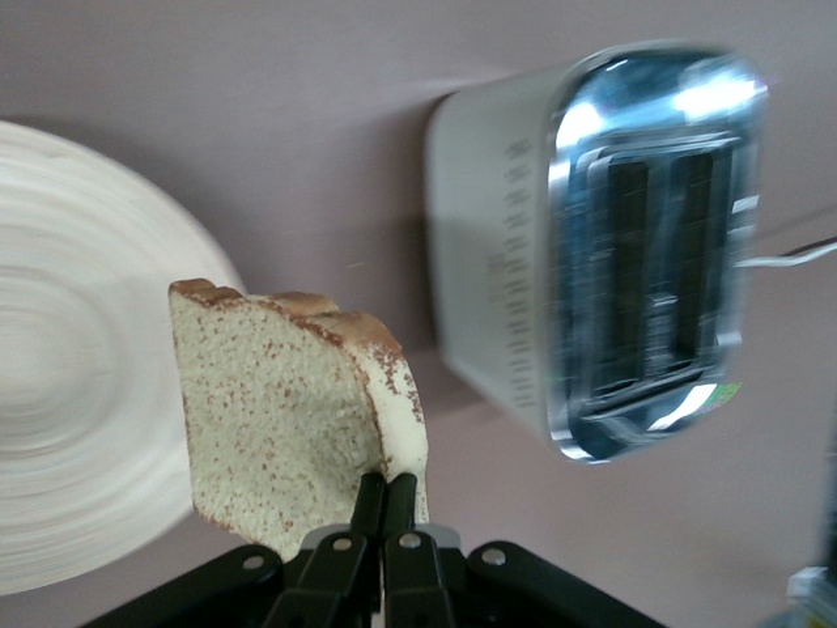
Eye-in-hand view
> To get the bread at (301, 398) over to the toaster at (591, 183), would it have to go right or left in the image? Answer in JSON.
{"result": "right"}
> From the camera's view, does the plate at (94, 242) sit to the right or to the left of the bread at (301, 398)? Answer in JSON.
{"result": "left"}
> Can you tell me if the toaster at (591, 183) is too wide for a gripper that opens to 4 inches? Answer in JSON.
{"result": true}
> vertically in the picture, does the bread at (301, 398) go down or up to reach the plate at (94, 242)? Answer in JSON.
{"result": "up"}
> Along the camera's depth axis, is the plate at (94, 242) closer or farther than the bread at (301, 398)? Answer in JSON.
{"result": "farther"}
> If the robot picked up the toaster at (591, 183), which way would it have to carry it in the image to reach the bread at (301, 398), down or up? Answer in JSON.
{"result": "down"}
